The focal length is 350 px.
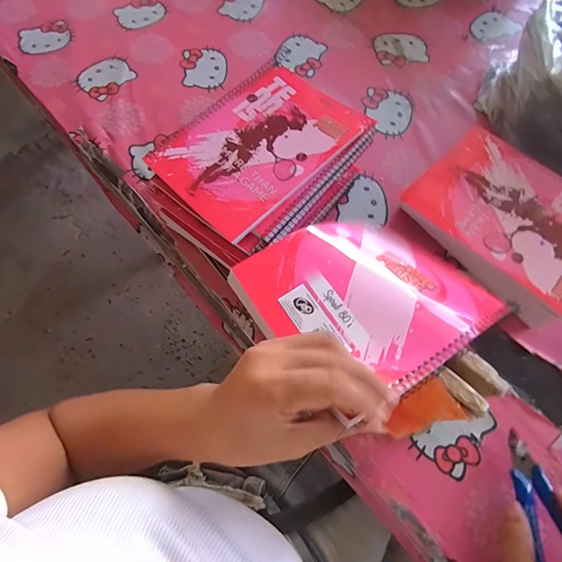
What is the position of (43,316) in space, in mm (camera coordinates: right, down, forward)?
(-869, 128, 1295)

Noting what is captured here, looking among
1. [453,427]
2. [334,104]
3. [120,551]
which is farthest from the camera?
[334,104]

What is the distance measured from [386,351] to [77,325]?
1340 millimetres

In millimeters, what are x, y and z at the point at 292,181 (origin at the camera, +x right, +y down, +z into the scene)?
(12, -105, 374)

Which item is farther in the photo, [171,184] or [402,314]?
[171,184]

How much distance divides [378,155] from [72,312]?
4.152 ft

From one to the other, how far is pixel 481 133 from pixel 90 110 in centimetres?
51.9

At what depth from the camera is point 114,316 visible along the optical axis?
1.313 meters

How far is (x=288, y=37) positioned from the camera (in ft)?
1.816

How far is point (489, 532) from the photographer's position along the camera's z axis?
0.316 m

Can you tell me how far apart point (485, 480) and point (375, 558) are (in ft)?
0.810

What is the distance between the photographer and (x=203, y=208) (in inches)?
14.41

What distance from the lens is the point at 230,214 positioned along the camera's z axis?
0.359 m

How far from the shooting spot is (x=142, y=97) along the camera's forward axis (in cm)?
51.7

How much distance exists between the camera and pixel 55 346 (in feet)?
4.186

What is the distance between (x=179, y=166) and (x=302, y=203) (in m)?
0.141

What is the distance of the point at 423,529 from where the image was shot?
1.028ft

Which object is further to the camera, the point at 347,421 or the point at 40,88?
the point at 40,88

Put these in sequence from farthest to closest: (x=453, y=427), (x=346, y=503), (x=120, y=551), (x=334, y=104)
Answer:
(x=346, y=503) > (x=334, y=104) > (x=453, y=427) > (x=120, y=551)

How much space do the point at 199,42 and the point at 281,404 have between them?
0.578m

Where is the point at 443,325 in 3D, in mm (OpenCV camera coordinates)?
(122, 34, 266)

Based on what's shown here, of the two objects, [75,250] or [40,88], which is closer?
[40,88]

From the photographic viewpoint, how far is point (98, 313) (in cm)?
132.7
